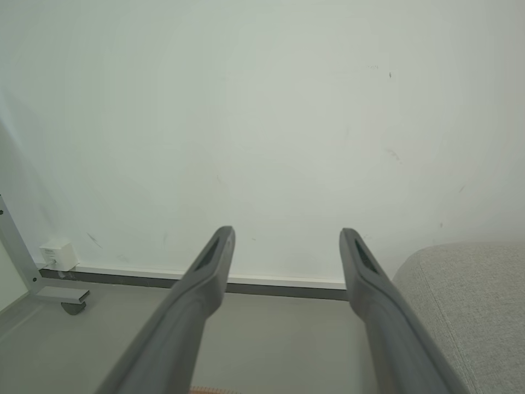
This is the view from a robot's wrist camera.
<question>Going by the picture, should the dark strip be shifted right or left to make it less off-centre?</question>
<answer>Right.</answer>
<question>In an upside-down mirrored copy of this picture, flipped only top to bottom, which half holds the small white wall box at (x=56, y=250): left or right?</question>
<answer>Left.</answer>
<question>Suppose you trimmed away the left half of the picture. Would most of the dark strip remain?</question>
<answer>No.</answer>
